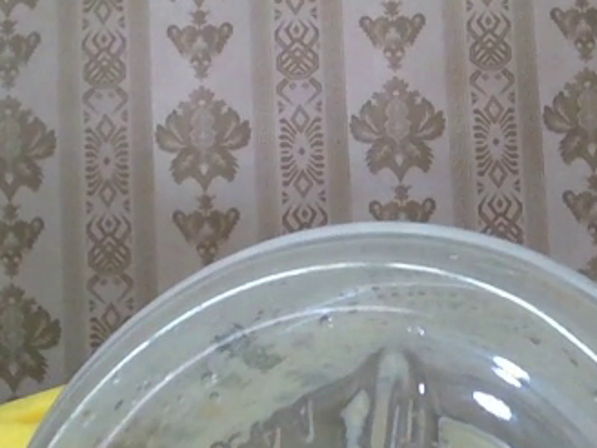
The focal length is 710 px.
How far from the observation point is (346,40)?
511mm

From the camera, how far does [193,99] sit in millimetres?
521

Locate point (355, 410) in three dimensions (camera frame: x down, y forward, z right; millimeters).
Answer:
(17, 67, 5)

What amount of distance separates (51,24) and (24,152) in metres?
0.095

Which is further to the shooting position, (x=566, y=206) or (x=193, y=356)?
(x=566, y=206)

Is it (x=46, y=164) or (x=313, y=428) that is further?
(x=46, y=164)

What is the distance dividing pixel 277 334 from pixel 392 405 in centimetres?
1.2

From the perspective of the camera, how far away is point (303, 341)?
0.223 feet

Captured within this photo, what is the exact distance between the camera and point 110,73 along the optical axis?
0.526m

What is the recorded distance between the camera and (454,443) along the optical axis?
65mm

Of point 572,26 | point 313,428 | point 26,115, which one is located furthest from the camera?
point 26,115

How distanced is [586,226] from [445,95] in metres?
0.141

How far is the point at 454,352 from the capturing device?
67 millimetres

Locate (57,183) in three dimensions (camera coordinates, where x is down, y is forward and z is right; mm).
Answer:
(-31, 532, -173)

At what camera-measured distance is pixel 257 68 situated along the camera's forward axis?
517 millimetres

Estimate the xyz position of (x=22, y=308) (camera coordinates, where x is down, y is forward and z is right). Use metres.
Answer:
(0.059, 0.538, -0.196)

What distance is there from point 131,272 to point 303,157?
0.148m

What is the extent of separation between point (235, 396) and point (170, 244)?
1.535 ft

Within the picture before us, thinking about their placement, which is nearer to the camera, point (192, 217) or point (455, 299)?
point (455, 299)

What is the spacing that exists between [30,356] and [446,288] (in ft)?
1.706

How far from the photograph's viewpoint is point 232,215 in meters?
0.523

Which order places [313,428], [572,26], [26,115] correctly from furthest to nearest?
[26,115], [572,26], [313,428]

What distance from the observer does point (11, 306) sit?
53.8 centimetres
